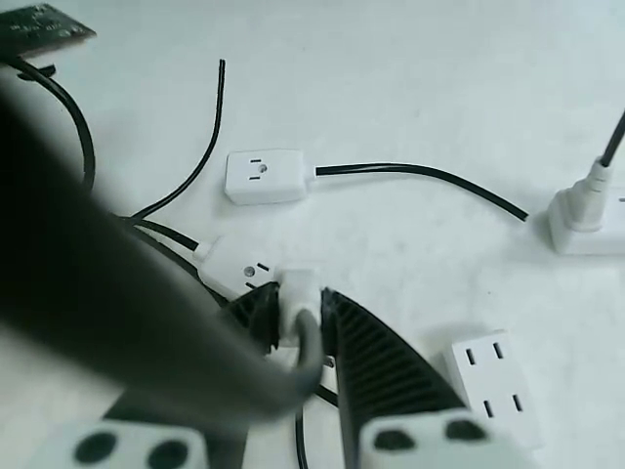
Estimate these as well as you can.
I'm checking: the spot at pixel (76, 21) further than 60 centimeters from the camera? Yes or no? no
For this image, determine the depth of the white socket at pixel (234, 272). approx. 25.5 centimeters
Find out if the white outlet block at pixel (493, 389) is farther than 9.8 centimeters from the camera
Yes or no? yes
